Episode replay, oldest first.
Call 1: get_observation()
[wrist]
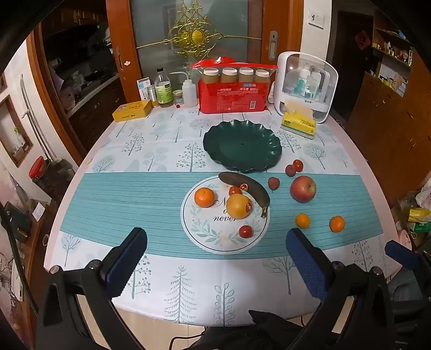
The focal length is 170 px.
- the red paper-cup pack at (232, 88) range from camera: 55 cm
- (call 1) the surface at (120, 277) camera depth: 7 cm
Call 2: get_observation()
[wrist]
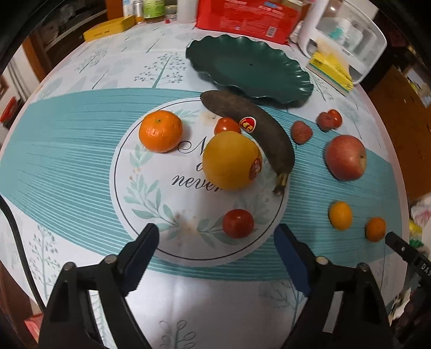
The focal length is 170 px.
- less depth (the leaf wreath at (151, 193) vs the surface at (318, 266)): The surface at (318, 266)
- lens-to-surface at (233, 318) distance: 12 cm
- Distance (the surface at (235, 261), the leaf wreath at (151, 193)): 11 cm
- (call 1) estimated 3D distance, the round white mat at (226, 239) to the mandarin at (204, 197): 10 cm
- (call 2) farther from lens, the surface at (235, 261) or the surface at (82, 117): The surface at (82, 117)
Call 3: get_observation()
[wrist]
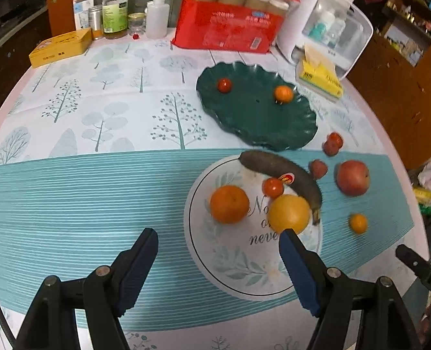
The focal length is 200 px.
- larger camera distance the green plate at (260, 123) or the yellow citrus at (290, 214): The green plate
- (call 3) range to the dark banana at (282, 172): 26 cm
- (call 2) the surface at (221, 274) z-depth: 14 cm
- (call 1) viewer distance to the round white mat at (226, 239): 33 cm
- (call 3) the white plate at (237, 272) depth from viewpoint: 21 cm
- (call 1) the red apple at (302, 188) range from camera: 34 cm
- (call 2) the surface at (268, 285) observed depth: 14 cm
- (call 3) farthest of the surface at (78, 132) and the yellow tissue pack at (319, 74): The yellow tissue pack at (319, 74)
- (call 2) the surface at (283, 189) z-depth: 17 cm
